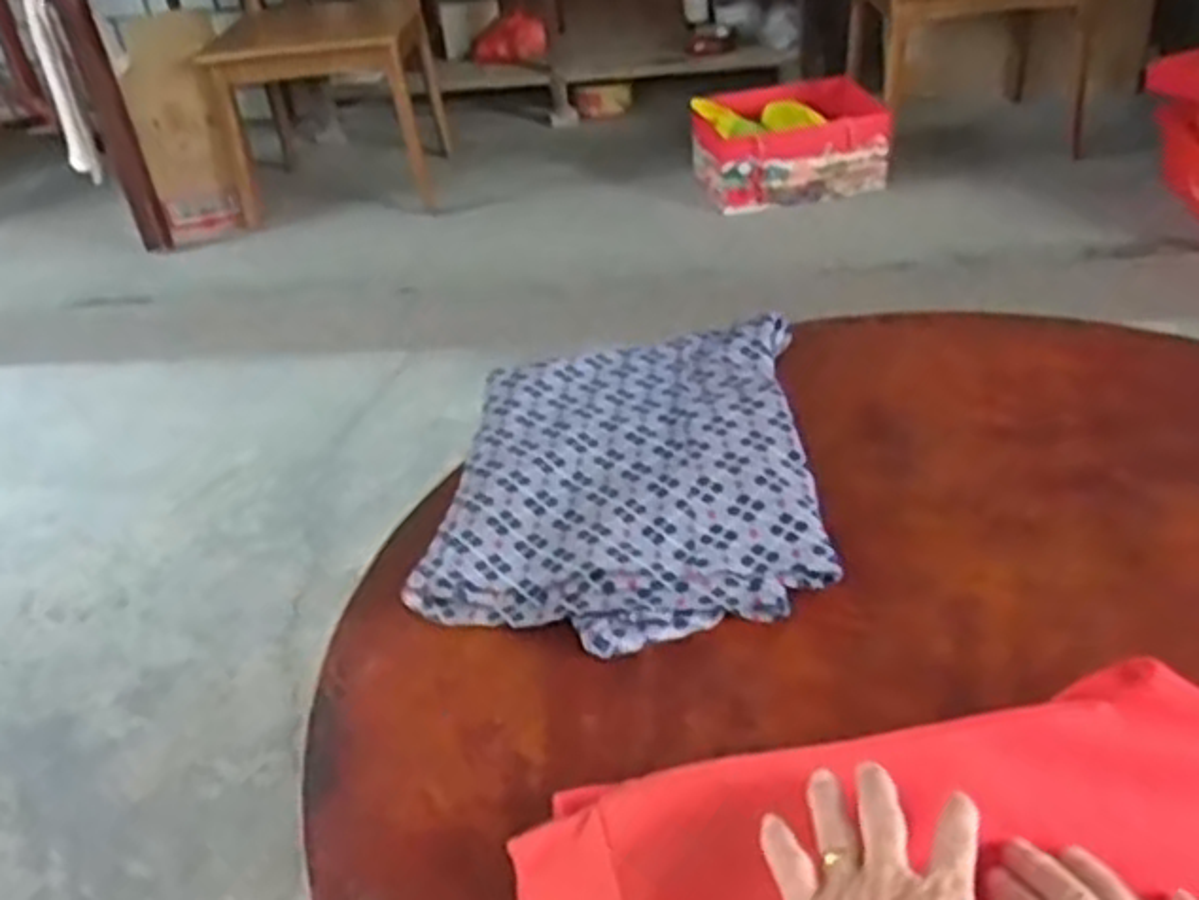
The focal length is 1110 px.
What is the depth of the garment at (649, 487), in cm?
82.5
